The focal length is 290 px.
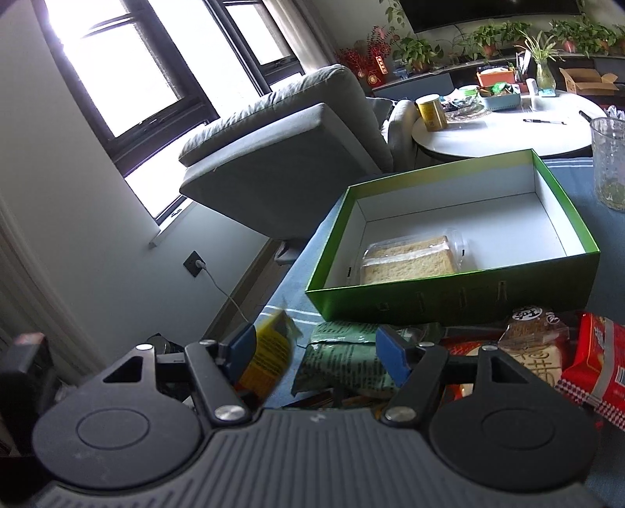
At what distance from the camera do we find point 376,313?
26.5cm

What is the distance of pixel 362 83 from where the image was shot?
6.739 ft

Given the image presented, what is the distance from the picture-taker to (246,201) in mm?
833

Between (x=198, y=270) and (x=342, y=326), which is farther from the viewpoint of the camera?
(x=198, y=270)

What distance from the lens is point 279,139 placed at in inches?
22.42

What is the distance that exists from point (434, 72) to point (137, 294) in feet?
7.71

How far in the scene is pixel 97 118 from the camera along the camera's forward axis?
0.83 metres

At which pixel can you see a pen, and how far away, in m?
[544,121], 0.595 m

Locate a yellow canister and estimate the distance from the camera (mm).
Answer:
(430, 113), 819 mm

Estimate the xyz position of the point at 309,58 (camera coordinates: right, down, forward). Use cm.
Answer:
(-4.5, -158.8, 188.5)

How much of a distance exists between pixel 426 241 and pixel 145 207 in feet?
3.46

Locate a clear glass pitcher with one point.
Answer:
(608, 163)

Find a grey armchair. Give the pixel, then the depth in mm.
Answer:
[289, 152], 600 mm

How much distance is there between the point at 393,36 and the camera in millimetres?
1758

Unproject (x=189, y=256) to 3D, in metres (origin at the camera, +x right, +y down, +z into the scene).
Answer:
(-0.531, -0.016, 1.140)

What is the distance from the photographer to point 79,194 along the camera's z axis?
75.1 centimetres

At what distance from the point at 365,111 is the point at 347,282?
0.48 metres

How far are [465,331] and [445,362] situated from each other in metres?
0.19

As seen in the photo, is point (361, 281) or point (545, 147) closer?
point (361, 281)

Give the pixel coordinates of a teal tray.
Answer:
(501, 99)

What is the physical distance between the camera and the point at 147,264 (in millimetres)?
975

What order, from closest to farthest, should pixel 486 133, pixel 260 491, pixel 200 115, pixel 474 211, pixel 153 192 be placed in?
pixel 260 491, pixel 474 211, pixel 486 133, pixel 153 192, pixel 200 115

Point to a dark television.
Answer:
[484,9]
